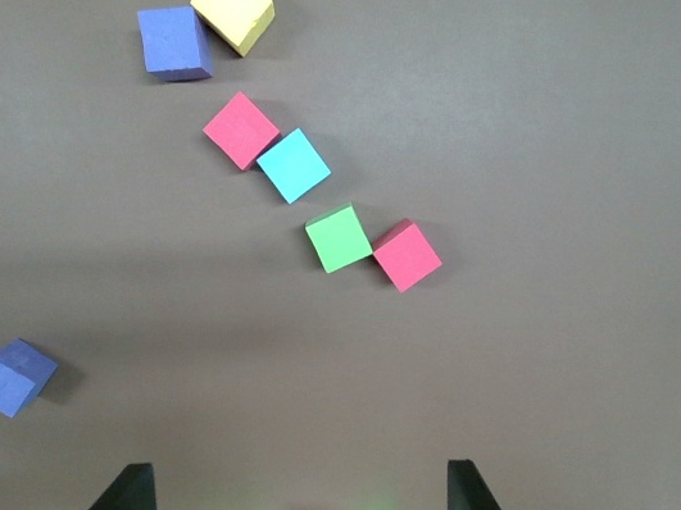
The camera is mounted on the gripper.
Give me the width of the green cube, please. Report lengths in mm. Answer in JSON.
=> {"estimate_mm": 59}
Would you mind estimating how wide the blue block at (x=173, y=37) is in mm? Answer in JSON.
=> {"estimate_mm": 65}
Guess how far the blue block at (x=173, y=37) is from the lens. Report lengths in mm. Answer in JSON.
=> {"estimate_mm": 513}
